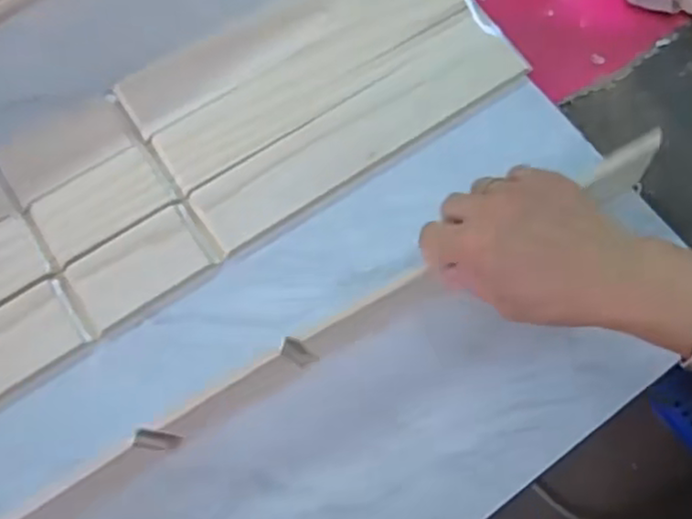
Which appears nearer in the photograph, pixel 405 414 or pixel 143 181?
pixel 405 414

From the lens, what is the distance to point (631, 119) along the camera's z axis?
0.512m

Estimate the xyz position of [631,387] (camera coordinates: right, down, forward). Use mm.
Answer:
(192, 87, 422)

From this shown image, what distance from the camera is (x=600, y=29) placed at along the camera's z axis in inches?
21.68

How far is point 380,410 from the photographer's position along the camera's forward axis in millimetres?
455

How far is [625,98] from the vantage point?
1.717 ft

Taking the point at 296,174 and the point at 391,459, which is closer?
the point at 391,459

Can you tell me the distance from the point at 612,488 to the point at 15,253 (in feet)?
2.960

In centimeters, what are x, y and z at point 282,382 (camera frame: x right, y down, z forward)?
(-3.9, 8.4, 46.3)

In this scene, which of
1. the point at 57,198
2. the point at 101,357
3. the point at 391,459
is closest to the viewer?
the point at 391,459

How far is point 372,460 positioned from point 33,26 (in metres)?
0.455

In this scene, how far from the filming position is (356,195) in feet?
1.680

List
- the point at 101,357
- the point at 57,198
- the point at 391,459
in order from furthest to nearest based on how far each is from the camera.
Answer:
1. the point at 57,198
2. the point at 101,357
3. the point at 391,459

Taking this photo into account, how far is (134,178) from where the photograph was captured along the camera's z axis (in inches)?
21.60

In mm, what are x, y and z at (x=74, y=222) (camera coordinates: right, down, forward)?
(-191, -24, 545)

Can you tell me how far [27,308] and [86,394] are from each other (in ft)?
0.253

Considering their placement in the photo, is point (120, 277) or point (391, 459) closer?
point (391, 459)

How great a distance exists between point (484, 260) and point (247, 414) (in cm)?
19.6

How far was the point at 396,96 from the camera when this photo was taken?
53.6 cm

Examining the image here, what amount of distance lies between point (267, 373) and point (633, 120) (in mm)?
338

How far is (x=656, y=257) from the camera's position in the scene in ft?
1.075

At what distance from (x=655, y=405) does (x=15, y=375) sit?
921 mm

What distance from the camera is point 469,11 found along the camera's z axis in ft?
1.807
